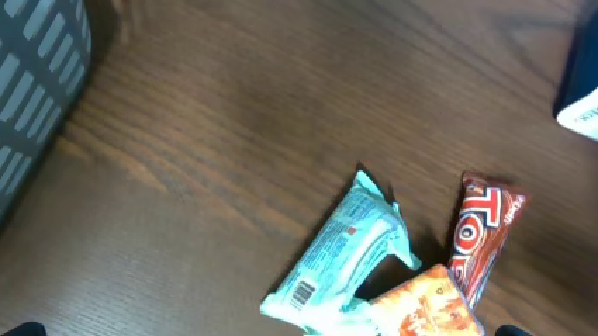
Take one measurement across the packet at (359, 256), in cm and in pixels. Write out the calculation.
Actual span: about 11.3 cm
Edges: (305, 332), (397, 206)
Span in pixels = sqrt((397 - 305)^2 + (332 - 206)^2) = 156 px
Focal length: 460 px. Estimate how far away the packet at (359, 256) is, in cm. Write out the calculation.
Depth = focal length * actual span / span in pixels = 460 * 11.3 / 156 = 33.3 cm
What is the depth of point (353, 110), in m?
0.368
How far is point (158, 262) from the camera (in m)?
0.333
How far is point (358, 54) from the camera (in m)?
0.375
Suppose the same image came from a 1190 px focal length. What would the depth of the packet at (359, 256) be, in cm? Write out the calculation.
Depth = focal length * actual span / span in pixels = 1190 * 11.3 / 156 = 86.2 cm
